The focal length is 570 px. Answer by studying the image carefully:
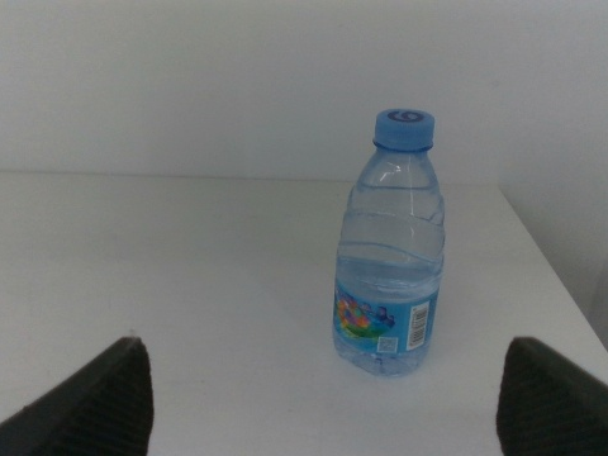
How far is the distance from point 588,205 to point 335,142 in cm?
30.0

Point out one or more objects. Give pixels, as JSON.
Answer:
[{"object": "water bottle", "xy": [389, 253]}]

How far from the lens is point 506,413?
116mm

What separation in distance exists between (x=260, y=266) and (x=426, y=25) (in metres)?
0.289

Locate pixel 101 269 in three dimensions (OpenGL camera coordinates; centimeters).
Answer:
(-16.8, -3.4, -47.5)

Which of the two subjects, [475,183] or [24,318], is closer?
[24,318]

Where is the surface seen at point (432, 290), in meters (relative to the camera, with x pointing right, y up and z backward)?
(0.078, -0.038, -0.349)

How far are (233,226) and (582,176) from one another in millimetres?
392

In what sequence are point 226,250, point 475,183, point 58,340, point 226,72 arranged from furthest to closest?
point 475,183
point 226,72
point 226,250
point 58,340

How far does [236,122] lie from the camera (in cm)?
61.9

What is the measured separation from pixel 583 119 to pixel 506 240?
17.0 centimetres

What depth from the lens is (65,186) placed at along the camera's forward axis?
0.605m

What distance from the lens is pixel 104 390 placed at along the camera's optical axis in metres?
0.093

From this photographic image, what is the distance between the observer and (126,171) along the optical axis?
64.9 centimetres

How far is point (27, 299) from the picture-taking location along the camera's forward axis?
0.432 metres

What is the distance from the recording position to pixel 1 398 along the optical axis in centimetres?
34.7

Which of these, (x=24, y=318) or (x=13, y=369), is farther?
(x=24, y=318)

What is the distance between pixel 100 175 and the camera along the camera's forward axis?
0.637 m
